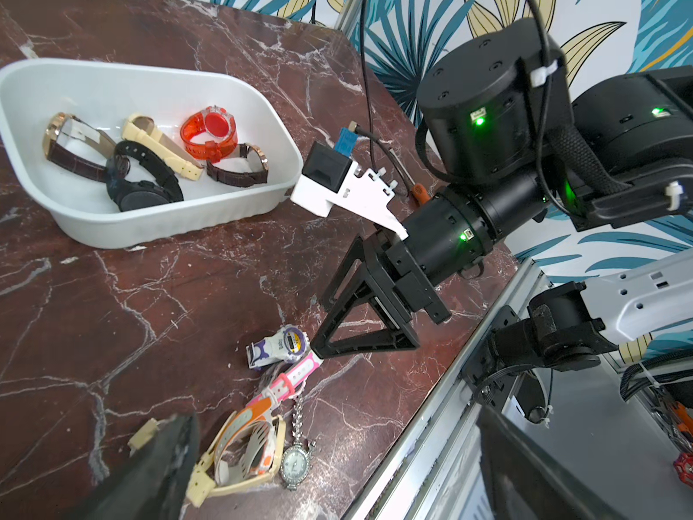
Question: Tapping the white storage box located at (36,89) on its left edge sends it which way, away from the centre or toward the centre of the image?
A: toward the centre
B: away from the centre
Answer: A

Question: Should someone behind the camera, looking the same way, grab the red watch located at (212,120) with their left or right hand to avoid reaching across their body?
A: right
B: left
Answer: B

